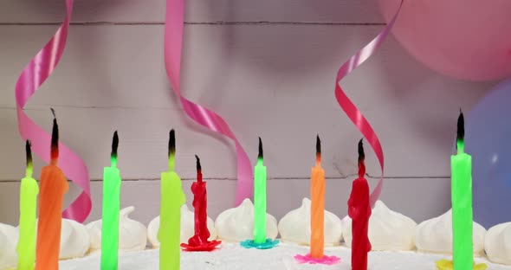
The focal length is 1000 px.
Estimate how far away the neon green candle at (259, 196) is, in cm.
40.3
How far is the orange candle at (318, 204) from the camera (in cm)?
37.7
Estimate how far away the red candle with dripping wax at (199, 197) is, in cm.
41.1
